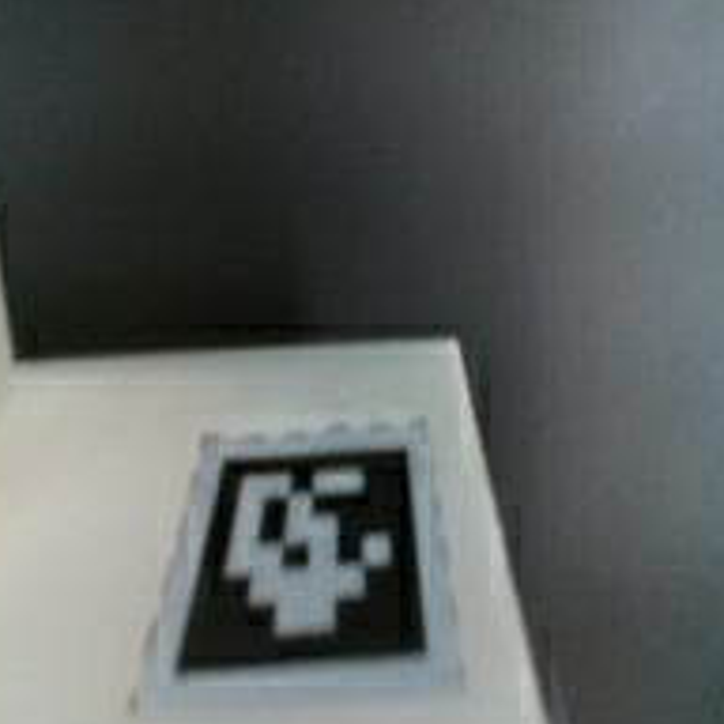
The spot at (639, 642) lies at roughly 12.7 cm from the camera.
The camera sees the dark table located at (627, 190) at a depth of 10.8 cm.
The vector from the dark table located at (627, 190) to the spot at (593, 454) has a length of 3.0 cm.
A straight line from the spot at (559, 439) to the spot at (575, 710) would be 3.8 cm long.
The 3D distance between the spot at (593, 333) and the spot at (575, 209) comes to 1.5 cm.
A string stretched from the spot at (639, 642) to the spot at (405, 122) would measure 8.2 cm.
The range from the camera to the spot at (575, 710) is 13.0 cm.
